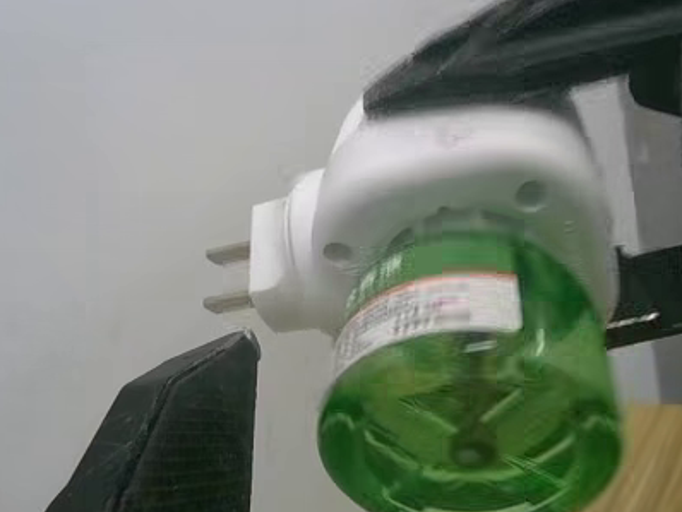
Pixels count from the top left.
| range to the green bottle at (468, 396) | 8.8 centimeters |
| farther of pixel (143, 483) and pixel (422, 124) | pixel (422, 124) |
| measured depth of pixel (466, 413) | 8.9 centimeters |
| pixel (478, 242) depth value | 9.3 centimeters |
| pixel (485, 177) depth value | 9.6 centimeters |
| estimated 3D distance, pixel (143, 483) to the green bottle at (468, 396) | 4.1 centimeters |
